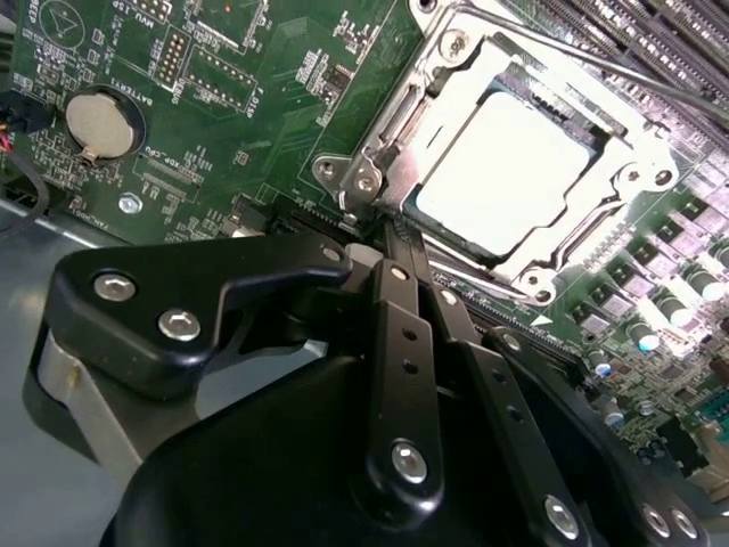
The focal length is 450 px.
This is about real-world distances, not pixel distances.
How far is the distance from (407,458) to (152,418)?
0.039 meters

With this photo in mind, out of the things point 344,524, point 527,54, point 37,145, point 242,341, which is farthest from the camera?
point 37,145

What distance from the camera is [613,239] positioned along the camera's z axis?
15.9 cm

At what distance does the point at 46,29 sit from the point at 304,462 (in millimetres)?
142

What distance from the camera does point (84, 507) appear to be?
0.230m

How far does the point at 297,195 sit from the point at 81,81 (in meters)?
0.073

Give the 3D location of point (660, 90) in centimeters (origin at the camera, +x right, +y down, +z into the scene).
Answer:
(8.7, -5.3, 13.1)

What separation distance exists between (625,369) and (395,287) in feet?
0.450

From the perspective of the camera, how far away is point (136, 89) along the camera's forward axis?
137 mm

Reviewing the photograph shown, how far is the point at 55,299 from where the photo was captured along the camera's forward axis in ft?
0.231

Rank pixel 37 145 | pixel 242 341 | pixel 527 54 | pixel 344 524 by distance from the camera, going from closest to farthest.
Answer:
pixel 344 524, pixel 242 341, pixel 527 54, pixel 37 145

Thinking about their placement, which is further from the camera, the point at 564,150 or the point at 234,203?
the point at 234,203

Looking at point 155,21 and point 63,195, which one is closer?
point 155,21

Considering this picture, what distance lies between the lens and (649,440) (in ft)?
0.710

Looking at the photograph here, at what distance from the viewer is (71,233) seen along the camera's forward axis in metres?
0.156

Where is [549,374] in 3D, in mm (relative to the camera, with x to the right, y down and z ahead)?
(47, 26, 113)

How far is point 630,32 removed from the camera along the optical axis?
12.3 cm

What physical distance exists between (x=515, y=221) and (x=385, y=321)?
7.6 cm

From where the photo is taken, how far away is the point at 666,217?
0.154 m

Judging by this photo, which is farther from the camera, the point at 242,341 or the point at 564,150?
the point at 564,150

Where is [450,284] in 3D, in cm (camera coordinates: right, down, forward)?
(3.3, 0.5, 17.0)

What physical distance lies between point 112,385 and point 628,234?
0.162 meters

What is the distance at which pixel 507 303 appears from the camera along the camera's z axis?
6.89 inches
